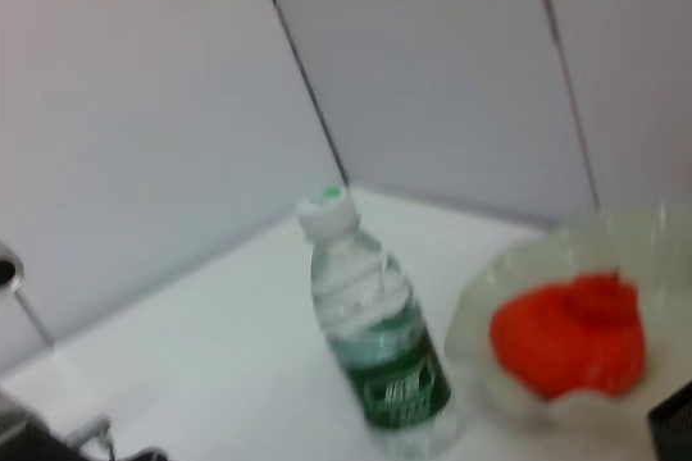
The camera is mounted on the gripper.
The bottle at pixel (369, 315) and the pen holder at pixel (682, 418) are 6.9 inches apart.
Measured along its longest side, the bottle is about 6.8 inches.
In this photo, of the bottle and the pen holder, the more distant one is the bottle.
